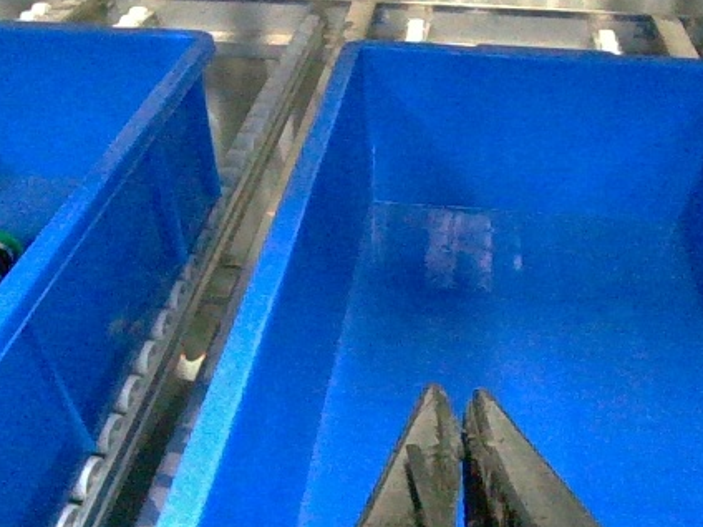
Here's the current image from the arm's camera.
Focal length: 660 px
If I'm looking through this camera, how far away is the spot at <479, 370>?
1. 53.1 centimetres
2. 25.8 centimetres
1
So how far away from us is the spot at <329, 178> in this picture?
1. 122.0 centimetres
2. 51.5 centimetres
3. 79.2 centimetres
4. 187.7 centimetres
2
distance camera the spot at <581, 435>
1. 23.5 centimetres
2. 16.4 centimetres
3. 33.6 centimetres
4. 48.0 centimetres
4
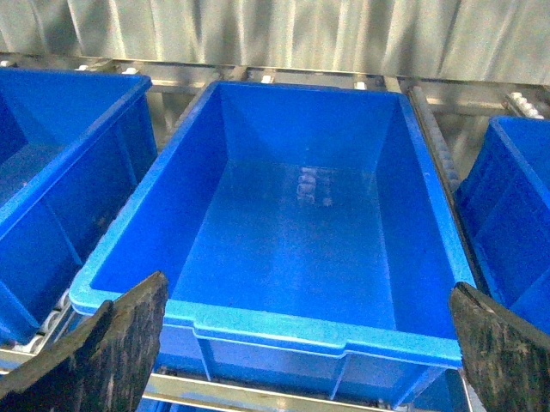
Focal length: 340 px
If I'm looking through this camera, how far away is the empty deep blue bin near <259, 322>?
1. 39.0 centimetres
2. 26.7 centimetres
2
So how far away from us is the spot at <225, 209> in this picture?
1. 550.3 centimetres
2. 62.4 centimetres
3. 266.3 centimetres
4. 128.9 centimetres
2
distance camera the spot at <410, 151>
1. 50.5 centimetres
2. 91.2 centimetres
1
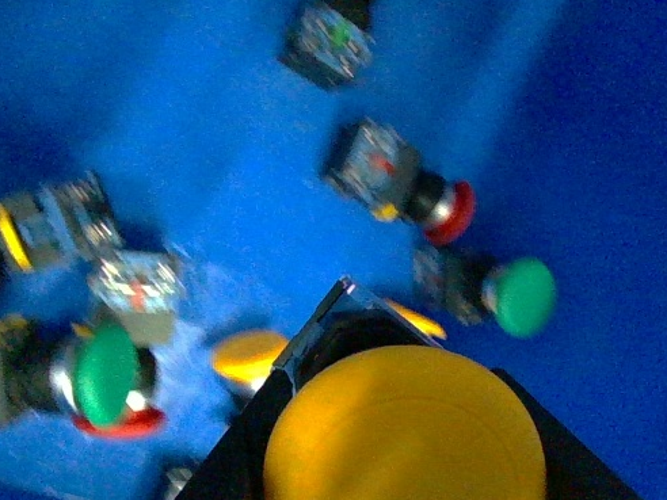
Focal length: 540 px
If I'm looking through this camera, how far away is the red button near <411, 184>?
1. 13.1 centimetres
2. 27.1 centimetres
2
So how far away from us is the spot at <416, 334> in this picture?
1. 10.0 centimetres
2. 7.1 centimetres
1
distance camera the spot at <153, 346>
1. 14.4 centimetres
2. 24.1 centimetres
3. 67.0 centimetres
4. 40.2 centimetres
2
